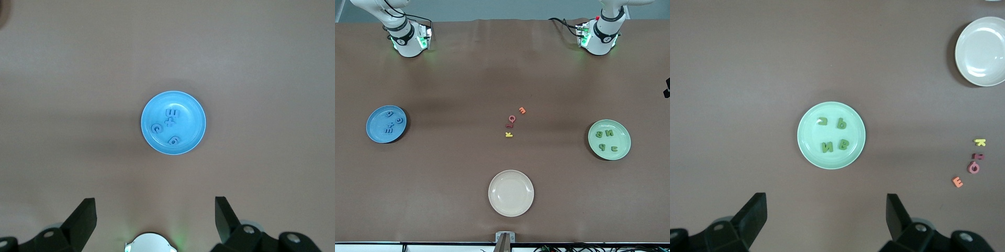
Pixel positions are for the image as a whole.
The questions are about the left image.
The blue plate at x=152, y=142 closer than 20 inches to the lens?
No.
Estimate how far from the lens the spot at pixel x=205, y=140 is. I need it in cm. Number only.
64.5
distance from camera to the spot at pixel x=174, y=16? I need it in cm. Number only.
57.4
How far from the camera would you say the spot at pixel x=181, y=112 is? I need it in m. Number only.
0.625
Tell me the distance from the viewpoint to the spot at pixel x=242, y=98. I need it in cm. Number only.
61.5
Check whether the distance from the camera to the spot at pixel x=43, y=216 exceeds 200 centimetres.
No.
